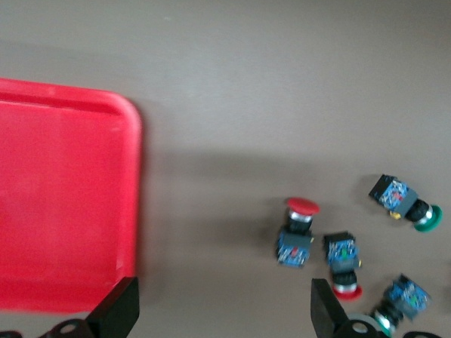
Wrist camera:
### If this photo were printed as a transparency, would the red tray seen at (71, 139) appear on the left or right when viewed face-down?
right

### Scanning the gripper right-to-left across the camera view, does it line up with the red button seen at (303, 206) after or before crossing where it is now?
before

